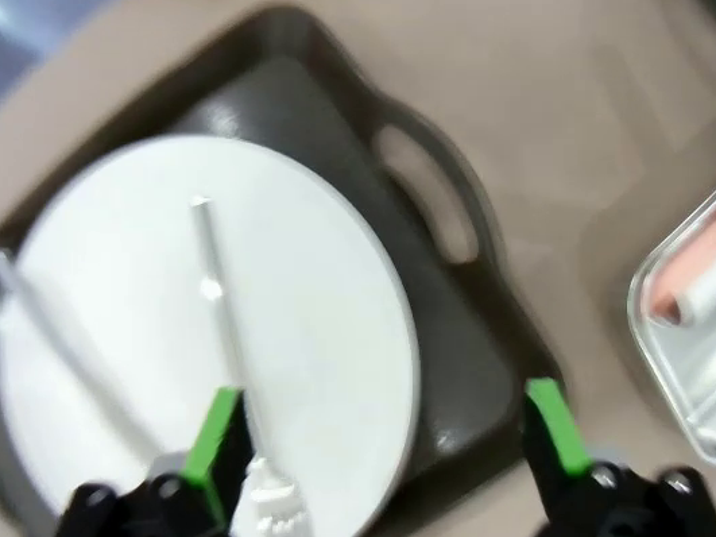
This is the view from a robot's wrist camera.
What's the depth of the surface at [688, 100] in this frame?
Around 259 millimetres.
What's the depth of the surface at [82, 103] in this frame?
Around 294 millimetres.
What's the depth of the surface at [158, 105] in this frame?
Around 277 millimetres.
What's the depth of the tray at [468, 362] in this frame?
Around 259 millimetres.
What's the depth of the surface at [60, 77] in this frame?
Around 298 millimetres.
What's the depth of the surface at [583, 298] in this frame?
Around 257 millimetres.
